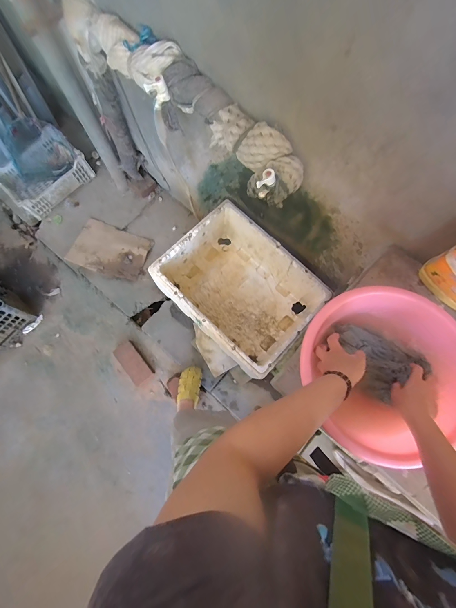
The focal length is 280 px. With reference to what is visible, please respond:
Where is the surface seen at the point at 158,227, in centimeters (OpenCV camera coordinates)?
(-41.6, -46.0, 166.0)

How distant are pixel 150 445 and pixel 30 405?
0.69 meters

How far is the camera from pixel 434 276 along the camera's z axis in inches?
26.03

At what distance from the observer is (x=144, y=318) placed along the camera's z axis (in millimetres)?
1633

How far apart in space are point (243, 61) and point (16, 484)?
1996 mm

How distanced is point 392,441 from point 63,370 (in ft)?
5.16

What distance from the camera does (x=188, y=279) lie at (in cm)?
131.0

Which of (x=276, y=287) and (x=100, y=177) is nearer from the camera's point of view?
(x=276, y=287)

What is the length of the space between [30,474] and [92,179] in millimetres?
1696

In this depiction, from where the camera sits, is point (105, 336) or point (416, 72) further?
point (105, 336)

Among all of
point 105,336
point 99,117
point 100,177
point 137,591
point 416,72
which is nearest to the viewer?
point 137,591

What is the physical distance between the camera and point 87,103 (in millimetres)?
1246

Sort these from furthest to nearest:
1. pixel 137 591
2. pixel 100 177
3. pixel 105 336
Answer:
pixel 100 177
pixel 105 336
pixel 137 591

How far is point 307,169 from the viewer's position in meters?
0.78

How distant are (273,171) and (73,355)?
56.40 inches

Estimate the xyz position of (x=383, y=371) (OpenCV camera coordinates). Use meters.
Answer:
(0.361, 0.158, 0.643)

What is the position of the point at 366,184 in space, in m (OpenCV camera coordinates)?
(0.346, -0.298, 0.689)

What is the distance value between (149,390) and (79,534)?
26.72 inches

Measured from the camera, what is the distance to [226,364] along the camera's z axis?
4.103 feet

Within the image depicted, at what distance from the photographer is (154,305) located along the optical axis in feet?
5.23

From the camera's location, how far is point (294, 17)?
52.2cm

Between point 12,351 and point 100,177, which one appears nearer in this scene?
point 12,351

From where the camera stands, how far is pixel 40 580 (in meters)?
1.22
